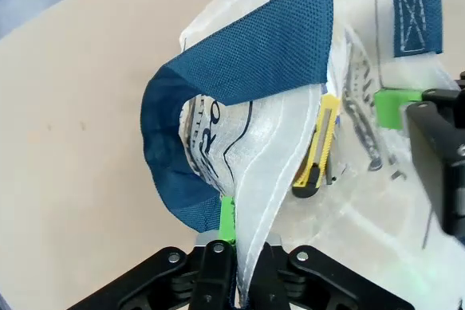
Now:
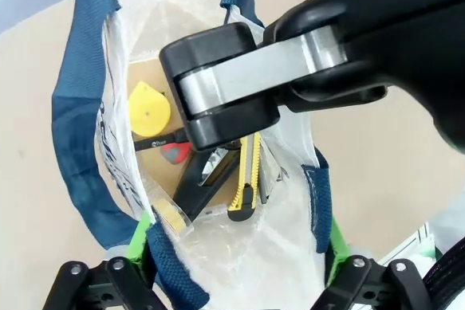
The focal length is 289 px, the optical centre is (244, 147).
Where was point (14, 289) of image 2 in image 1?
[66, 256]
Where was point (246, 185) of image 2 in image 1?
[314, 165]
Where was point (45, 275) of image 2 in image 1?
[101, 243]
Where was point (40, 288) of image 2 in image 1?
[94, 255]
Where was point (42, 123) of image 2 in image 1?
[108, 93]
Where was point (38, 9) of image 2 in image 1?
out of view
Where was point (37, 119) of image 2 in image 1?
[103, 89]
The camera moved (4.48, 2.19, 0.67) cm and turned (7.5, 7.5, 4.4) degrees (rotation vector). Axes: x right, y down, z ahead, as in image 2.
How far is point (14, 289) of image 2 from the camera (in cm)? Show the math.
Match in image 1: (66, 256)
Lens distortion: too large to triangulate
Estimated depth ~ 30.9 cm
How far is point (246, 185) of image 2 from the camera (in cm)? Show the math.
Match in image 1: (314, 165)
Lens distortion: small
Without the rotation = (314, 165) rotated by (-7.5, -7.5, -4.4) degrees = (278, 199)
Parallax in x = 278 - 246 = 32 px
Pixels from centre = 278 - 244 = 34 px
Depth = (focal length * move right - pixels from centre * move ahead) / parallax = (289 * 4.48 - 34 * 0.67) / 32 = (1294.72 - 22.78) / 32 = 1271.94 / 32 = 39.7 cm
